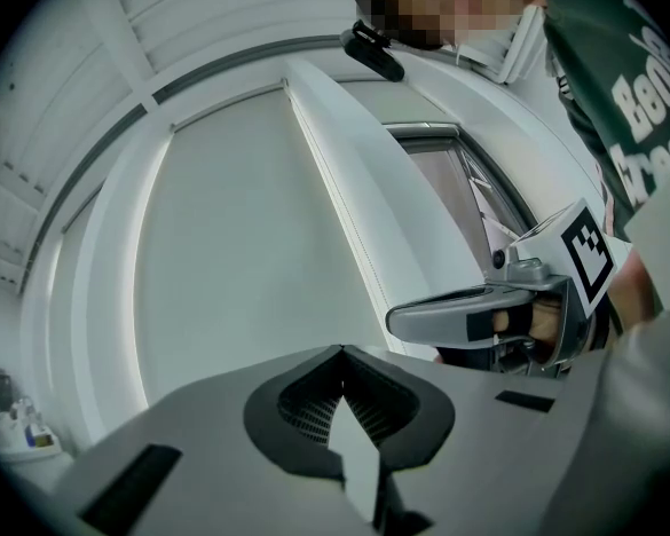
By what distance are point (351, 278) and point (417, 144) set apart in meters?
0.705

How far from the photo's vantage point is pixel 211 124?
0.602m

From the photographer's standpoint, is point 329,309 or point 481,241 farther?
point 481,241

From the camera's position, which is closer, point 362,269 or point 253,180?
point 362,269

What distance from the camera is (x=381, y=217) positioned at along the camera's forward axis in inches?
10.17

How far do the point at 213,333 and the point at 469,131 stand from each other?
1.322 metres

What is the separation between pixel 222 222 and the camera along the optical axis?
1.477ft

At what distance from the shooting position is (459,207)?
0.751 meters

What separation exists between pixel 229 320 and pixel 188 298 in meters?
0.153

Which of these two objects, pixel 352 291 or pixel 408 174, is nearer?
pixel 408 174

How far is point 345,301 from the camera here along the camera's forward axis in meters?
0.382

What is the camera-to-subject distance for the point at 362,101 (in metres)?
0.629

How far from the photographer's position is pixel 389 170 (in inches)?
9.98

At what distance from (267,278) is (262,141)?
533mm

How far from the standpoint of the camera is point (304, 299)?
0.387 m

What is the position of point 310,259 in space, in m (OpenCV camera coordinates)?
(-0.057, -0.020, 0.410)

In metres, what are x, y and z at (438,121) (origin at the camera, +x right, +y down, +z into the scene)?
(0.477, -0.677, 0.577)

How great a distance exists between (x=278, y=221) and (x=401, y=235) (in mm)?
333

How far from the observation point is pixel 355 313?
0.375 meters

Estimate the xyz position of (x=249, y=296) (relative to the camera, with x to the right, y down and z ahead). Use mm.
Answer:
(-208, 69, 395)

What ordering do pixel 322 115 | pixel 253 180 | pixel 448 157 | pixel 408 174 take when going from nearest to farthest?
pixel 408 174, pixel 322 115, pixel 253 180, pixel 448 157

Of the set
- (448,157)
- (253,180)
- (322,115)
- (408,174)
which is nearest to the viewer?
(408,174)

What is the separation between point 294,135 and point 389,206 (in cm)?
55.3
